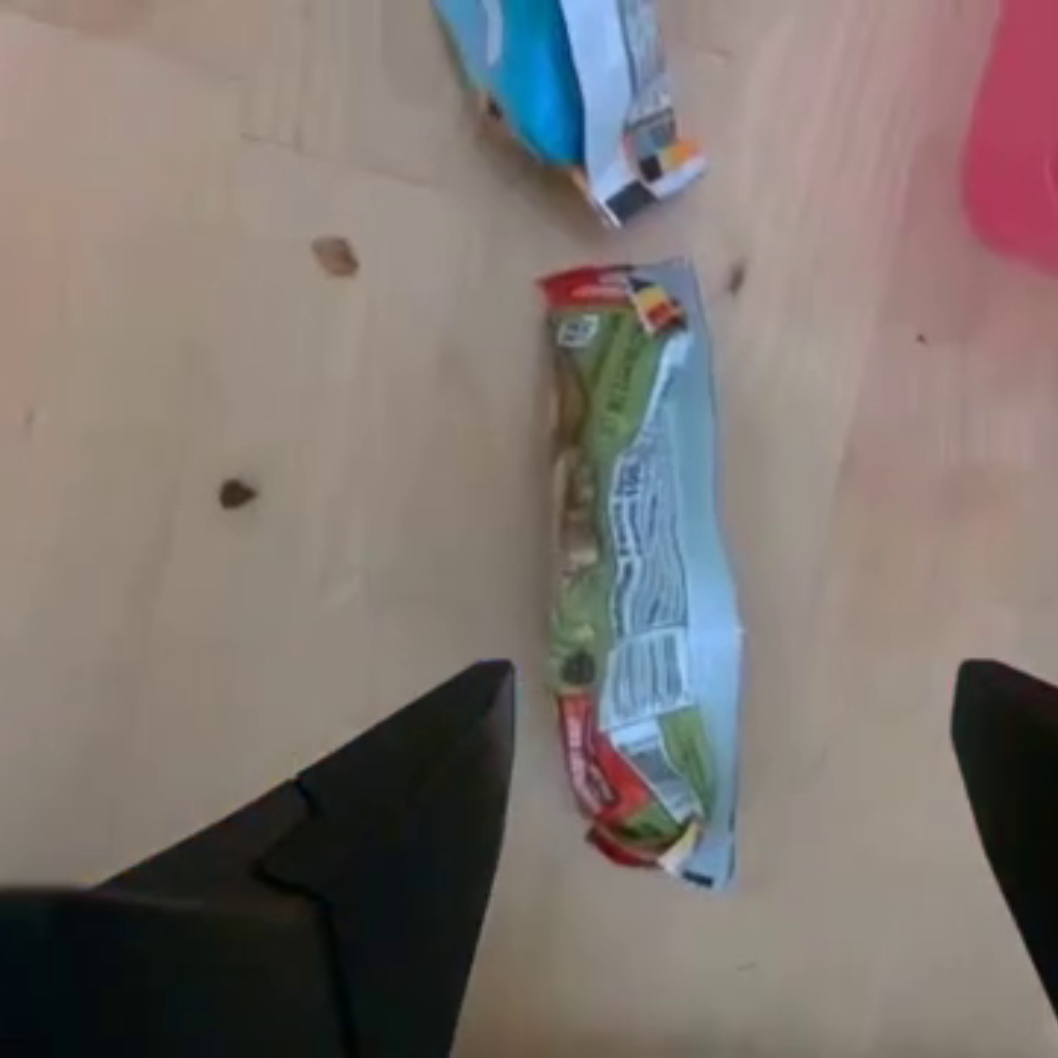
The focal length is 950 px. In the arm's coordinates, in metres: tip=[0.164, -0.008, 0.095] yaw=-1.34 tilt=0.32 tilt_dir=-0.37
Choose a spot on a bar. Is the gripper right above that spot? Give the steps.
Bar: at (636, 574)
Spot straight below the gripper: (626, 594)
Offset right in the picture ≈ 0.003 m
Offset up in the picture ≈ 0.002 m
Picture right, in the arm's axes = (cos(yaw), sin(yaw)) = (cos(-1.34), sin(-1.34)) = (0.229, -0.973)
Picture up, in the arm's axes = (-sin(yaw), cos(yaw)) = (0.973, 0.229)
Move = offset right × picture right + offset up × picture up = 0.003 × (0.229, -0.973) + 0.002 × (0.973, 0.229) = (0.003, -0.002) m
Target = tip + move = (0.164, -0.008) + (0.003, -0.002) = (0.167, -0.010) m
Distance to move = √(0.003² + (-0.002)²) = 0.004 m
Lined up (within 0.02 m)? 0.004 < 0.02, so yes
